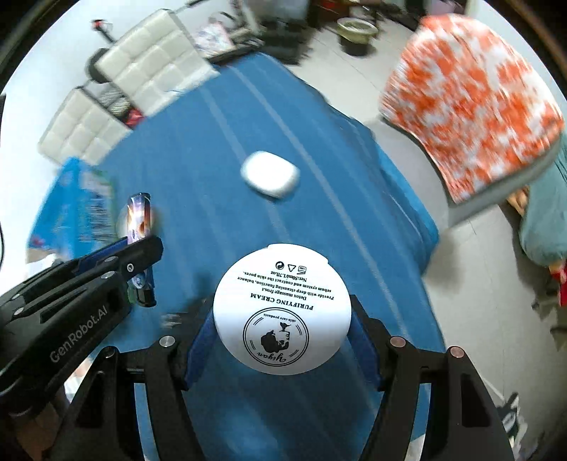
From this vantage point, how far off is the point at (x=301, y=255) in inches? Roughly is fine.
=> around 4 in
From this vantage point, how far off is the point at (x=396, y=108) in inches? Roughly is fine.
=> around 18 in
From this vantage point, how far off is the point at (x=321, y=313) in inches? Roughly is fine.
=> around 3 in
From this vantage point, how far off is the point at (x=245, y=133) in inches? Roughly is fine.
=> around 10 in
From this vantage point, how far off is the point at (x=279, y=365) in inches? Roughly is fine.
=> around 3 in
